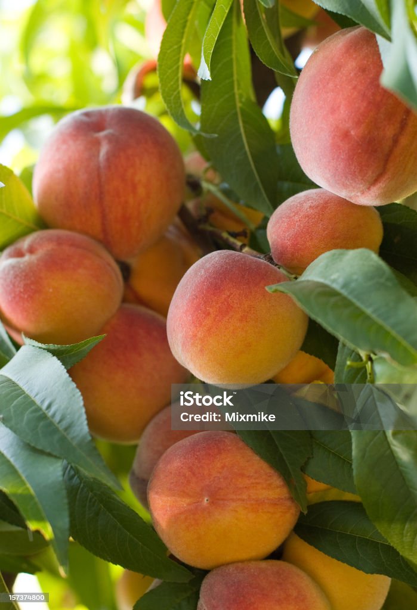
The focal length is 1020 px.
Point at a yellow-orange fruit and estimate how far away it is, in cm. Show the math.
Pixel: (218, 501)
Edges: (153, 473), (288, 532)
Apparent span = √((288 - 153)² + (532 - 473)²) = 147 px
Physical span ≈ 6.6 cm
Distance = focal length × physical span / apparent span = 1020 × 6.6 / 147 = 45.8 cm
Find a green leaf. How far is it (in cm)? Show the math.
Pixel: (117, 529)
Edges: (64, 479), (182, 582)
Apparent span = √((182 - 64)² + (582 - 479)²) = 157 px
Physical span ≈ 6.8 cm
Distance = focal length × physical span / apparent span = 1020 × 6.8 / 157 = 44.2 cm
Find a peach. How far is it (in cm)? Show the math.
Pixel: (111, 178)
Edges: (42, 150), (179, 205)
Apparent span = √((179 - 42)² + (205 - 150)²) = 148 px
Physical span ≈ 7.9 cm
Distance = focal length × physical span / apparent span = 1020 × 7.9 / 148 = 54.4 cm
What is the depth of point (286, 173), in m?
0.536
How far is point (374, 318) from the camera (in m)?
0.355
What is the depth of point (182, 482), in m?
0.458
